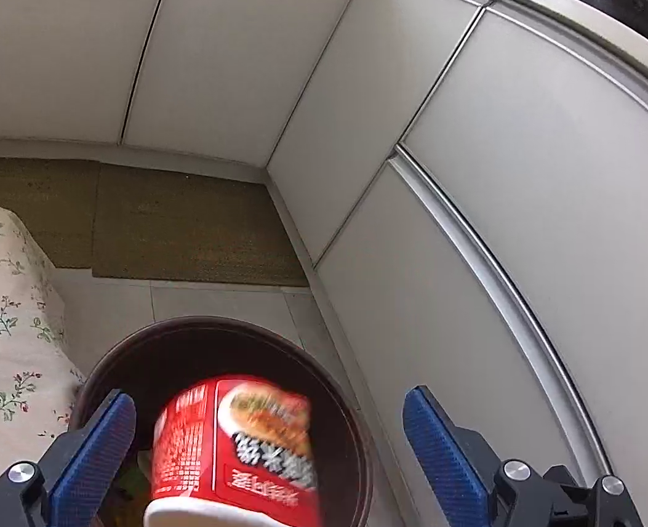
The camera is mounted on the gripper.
The spot at pixel (586, 347) is at a depth of 34 cm.
The spot at pixel (439, 525) has a depth from the camera of 46 cm.
The distance between the camera and the spot at pixel (142, 251) comes out to 72 cm.
Comparing the spot at pixel (315, 69) with the spot at pixel (272, 367), the object at greater depth is the spot at pixel (315, 69).
Looking at the spot at pixel (160, 231) and the spot at pixel (222, 213), the camera sits closer to the spot at pixel (160, 231).
The distance separating the spot at pixel (222, 213) and the spot at pixel (439, 525) is roughly 83 cm.
